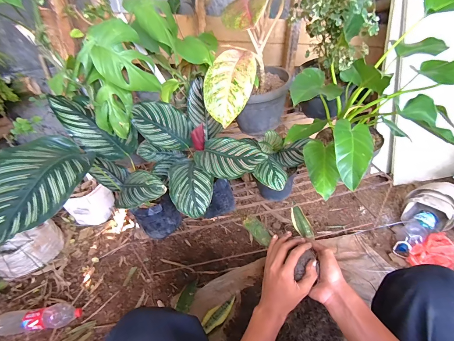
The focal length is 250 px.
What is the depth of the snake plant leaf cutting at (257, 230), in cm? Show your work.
Edges: (246, 217), (269, 245)
True span ≈ 7.9 cm
Span in the image = √((269 - 246)² + (245 - 217)²) = 36 px
Distance = focal length × true span / span in the image = 250 × 7.9 / 36 = 54.9 cm
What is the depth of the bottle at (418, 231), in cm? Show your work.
Edges: (392, 251), (435, 213)
True span ≈ 23.6 cm
Span in the image = √((435 - 392)² + (251 - 213)²) = 57 px
Distance = focal length × true span / span in the image = 250 × 23.6 / 57 = 103.5 cm
